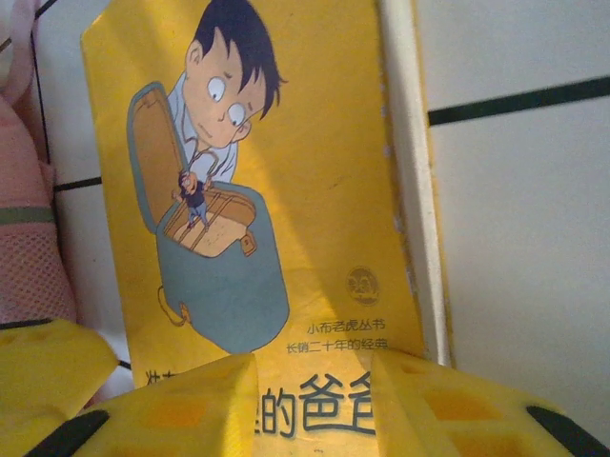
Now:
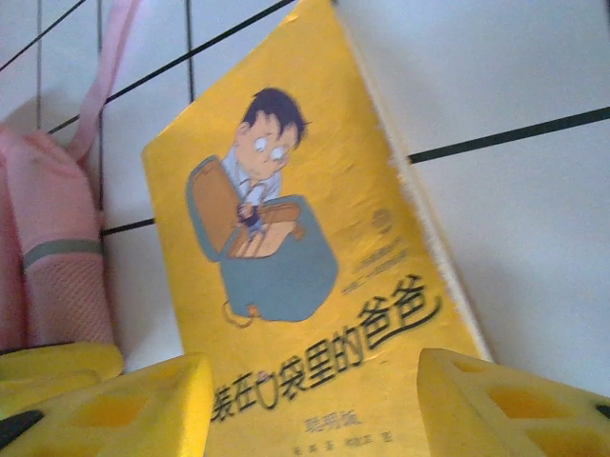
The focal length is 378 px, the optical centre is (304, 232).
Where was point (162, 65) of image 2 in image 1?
out of view
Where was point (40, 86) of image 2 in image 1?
out of view
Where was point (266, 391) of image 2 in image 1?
hidden
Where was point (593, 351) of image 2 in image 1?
out of view
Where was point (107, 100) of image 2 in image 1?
[37, 13]
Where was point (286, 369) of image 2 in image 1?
hidden
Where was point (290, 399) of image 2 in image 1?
hidden
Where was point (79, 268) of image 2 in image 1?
[19, 240]
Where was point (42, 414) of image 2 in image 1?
on the gripper
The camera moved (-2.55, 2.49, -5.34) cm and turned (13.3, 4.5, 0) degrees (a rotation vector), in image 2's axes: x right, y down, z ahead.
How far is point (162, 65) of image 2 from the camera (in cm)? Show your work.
Match in image 1: out of view, so can't triangulate
Depth ≈ 24.7 cm
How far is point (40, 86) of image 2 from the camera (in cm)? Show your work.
Match in image 1: out of view, so can't triangulate
Depth ≈ 34.0 cm
